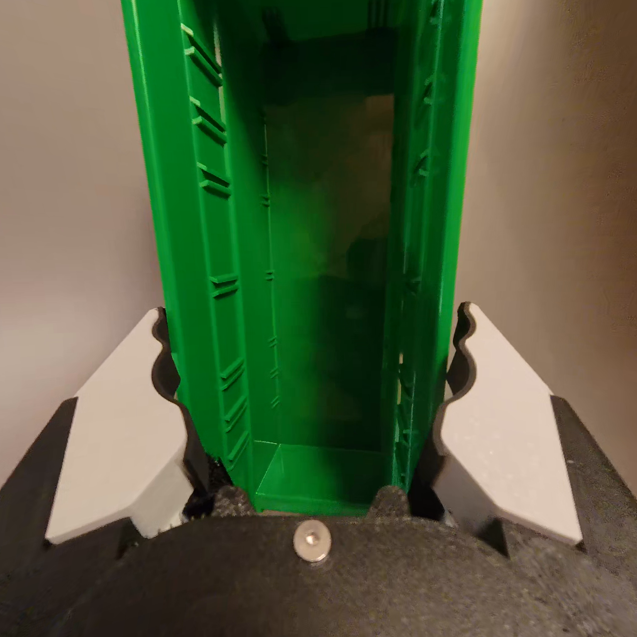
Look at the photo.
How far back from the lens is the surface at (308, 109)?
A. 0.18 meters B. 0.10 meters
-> A
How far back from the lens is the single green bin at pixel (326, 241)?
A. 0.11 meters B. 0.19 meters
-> B
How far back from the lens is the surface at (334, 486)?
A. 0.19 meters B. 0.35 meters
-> A
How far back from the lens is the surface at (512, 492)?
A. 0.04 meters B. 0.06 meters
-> B
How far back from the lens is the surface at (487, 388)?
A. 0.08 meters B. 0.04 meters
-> A
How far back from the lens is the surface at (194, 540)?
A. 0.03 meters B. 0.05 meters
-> B
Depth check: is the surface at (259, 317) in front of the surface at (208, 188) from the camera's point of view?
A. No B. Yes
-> A
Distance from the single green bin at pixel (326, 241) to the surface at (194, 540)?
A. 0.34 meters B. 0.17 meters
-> B
